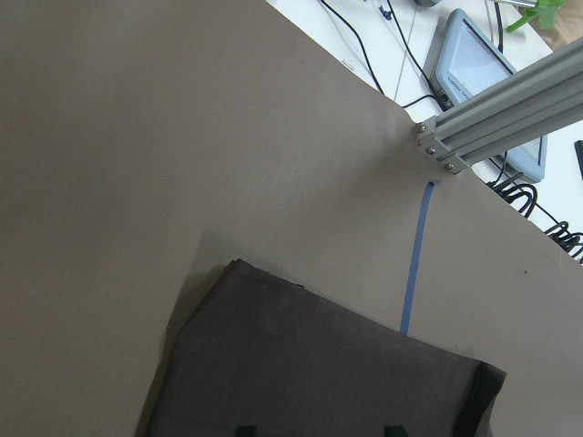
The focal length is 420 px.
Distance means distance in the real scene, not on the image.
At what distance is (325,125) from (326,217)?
0.092 metres

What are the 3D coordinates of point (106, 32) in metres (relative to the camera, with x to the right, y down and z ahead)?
(-0.133, -0.135, 0.301)

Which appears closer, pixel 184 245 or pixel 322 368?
pixel 184 245

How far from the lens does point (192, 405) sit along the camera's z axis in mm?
266

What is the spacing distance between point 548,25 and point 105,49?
99.9cm

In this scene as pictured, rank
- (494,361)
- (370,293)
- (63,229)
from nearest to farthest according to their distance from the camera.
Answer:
(63,229) < (370,293) < (494,361)

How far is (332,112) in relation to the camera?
0.409 m

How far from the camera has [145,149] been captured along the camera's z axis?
0.295 meters

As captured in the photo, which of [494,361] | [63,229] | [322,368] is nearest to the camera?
[63,229]

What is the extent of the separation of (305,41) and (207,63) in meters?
0.119

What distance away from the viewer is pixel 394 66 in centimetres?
66.7

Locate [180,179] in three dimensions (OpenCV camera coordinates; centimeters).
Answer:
(-8.0, -2.9, 30.3)

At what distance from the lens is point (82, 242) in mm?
257

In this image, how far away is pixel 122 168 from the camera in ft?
0.926

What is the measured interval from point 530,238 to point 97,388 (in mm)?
530

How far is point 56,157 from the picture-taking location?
0.261 meters

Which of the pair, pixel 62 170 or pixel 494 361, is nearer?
pixel 62 170

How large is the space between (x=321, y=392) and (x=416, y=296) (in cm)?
14.2

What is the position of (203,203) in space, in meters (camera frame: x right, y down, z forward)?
(-0.064, -0.013, 0.308)

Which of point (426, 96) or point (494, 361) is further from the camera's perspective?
point (426, 96)

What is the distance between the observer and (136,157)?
290 mm

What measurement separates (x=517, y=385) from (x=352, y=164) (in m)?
0.303

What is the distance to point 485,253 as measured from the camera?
1.601 feet
